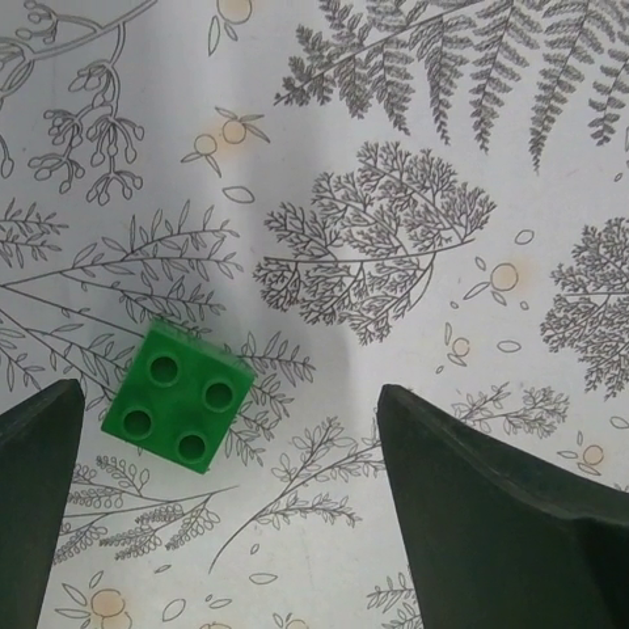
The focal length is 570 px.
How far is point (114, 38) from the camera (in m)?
0.153
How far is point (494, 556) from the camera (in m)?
0.083
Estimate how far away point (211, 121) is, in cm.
15.9
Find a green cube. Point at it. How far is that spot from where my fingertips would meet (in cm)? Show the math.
Where the fingertips would meet: at (232, 391), depth: about 14.9 cm
Green cube: at (186, 385), depth: about 15.1 cm
Ahead = object depth - fingertip depth = 15.1 - 14.9 = 0.2 cm
Right of the fingertips: about -1.2 cm
Down from the fingertips: about -0.1 cm
Total distance = sqrt(ahead^2 + right^2 + down^2) = sqrt(0.2^2 + (-1.2)^2 + (-0.1)^2) = 1.2 cm
